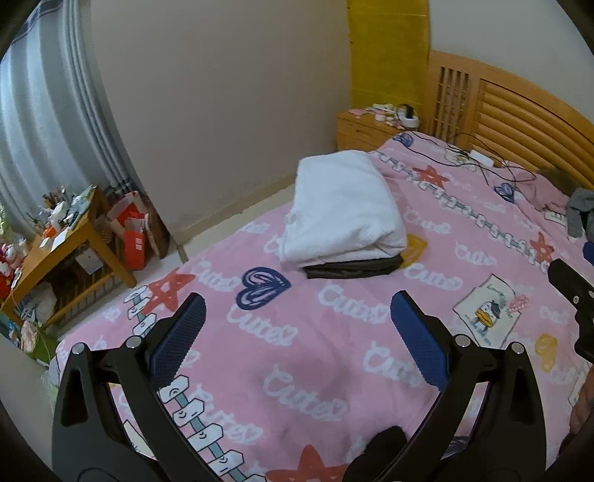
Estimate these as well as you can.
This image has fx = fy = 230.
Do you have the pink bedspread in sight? yes
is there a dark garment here yes
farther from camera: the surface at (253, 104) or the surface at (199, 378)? the surface at (253, 104)
